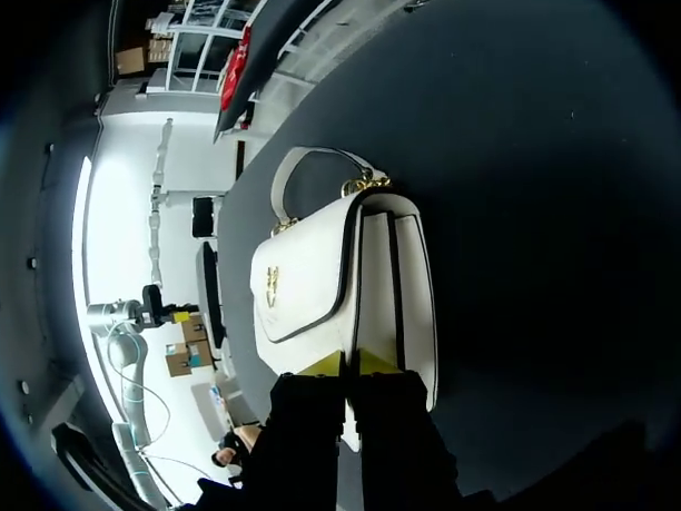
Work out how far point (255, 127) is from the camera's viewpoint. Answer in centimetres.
286.4
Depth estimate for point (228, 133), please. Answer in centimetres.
103.7
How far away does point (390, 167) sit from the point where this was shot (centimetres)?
16.2
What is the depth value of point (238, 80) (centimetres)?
69.4
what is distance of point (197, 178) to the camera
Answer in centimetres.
268.4
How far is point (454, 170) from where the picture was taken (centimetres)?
12.2
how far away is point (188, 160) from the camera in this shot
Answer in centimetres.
259.1
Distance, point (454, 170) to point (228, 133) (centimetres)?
128.5
